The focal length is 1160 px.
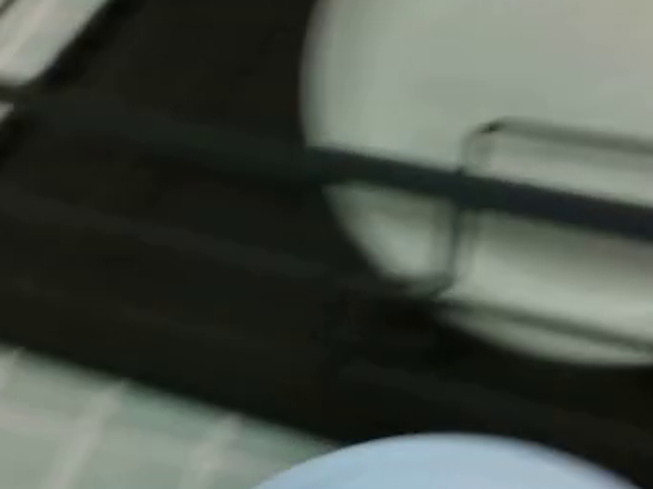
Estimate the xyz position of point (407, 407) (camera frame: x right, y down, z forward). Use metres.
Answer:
(0.029, 0.058, 0.411)

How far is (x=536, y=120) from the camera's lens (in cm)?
37.7

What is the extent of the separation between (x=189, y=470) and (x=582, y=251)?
0.515 ft

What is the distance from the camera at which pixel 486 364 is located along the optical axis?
0.422 meters

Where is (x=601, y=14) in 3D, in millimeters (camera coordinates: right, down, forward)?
(82, -69, 363)

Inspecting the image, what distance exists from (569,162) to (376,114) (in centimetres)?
6.4

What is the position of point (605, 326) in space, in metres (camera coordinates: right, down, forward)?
(0.095, 0.028, 0.401)

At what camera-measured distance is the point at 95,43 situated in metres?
0.590

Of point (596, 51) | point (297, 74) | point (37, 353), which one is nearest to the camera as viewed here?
point (596, 51)

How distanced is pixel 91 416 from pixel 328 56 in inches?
6.36

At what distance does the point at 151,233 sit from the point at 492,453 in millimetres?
169

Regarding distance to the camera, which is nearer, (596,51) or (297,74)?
(596,51)

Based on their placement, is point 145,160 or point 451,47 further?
point 145,160

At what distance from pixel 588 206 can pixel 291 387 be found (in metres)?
0.151

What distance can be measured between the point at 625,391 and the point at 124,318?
7.25 inches

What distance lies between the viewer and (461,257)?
0.404 m

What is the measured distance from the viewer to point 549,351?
413 mm

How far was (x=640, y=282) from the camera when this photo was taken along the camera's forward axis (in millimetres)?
393

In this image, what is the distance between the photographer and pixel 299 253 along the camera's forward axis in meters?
0.476

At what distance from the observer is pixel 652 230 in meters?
0.304

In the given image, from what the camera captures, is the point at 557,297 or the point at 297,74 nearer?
the point at 557,297

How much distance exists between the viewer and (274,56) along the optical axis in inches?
22.69

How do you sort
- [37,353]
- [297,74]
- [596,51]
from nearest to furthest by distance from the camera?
1. [596,51]
2. [37,353]
3. [297,74]
